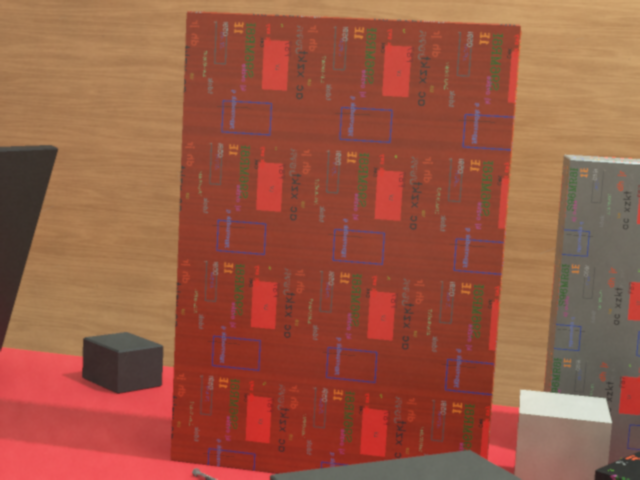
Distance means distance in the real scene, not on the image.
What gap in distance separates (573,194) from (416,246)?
0.13m

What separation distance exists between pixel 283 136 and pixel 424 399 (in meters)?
0.18

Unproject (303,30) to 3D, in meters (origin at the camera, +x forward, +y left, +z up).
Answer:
(0.631, 0.010, 0.125)

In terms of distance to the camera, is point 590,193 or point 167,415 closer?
point 590,193

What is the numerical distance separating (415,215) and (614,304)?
169 mm

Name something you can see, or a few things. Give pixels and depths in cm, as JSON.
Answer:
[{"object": "cube", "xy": [561, 436], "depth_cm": 63.9}, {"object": "block", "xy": [122, 362], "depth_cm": 82.0}]

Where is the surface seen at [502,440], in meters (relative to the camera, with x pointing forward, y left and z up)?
(0.761, -0.131, -0.144)

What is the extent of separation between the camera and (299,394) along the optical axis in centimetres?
65.9

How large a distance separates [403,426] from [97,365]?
0.977ft

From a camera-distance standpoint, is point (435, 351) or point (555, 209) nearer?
point (435, 351)

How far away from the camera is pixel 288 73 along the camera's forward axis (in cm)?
63.6

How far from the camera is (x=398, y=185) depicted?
2.071 feet

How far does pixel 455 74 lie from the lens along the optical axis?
61.7 centimetres

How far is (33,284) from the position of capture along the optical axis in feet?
3.90

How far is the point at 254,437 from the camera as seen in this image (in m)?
0.67

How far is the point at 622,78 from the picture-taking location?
3.340 ft

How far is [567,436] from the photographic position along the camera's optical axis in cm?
63.8

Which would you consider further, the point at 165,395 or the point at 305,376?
the point at 165,395
